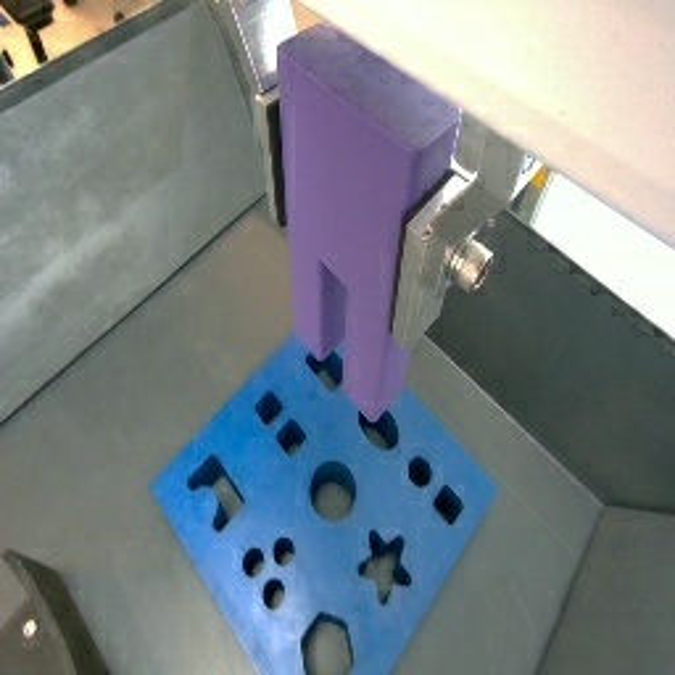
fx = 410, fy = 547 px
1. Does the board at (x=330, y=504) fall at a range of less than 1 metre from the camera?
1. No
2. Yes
2
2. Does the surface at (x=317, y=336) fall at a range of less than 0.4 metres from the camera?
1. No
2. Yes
2
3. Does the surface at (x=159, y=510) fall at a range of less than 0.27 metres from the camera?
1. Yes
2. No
2
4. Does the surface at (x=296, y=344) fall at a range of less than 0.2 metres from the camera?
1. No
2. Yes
1
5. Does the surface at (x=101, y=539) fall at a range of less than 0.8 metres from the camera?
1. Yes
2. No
1
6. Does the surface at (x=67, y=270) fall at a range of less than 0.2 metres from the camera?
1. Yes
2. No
2
